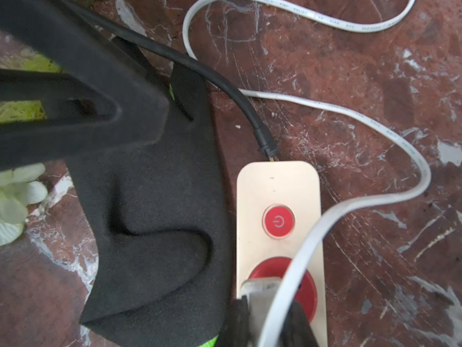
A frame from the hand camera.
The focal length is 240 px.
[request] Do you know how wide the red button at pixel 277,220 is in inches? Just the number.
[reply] 0.6
